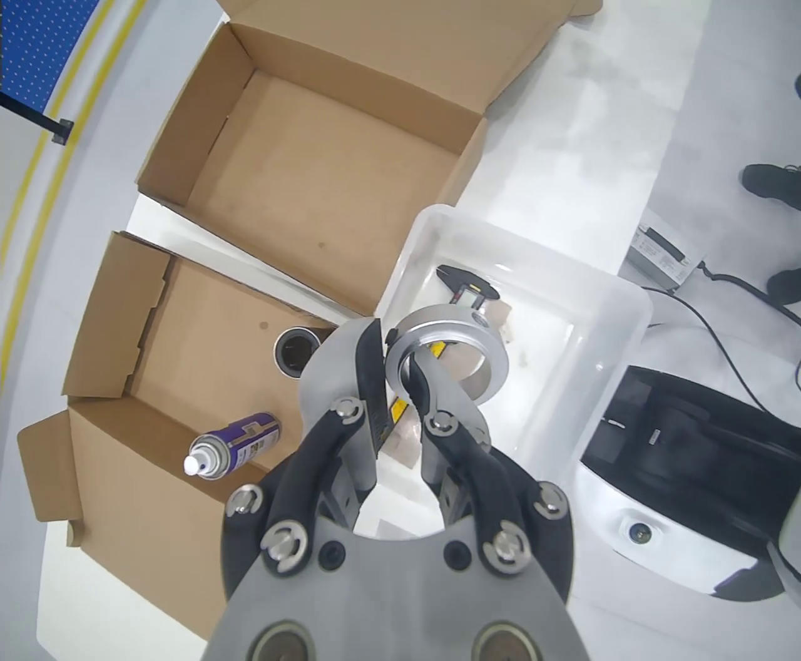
To fit around the small spray can seen at (218,453), the fingers should spread 4.0 centimetres.
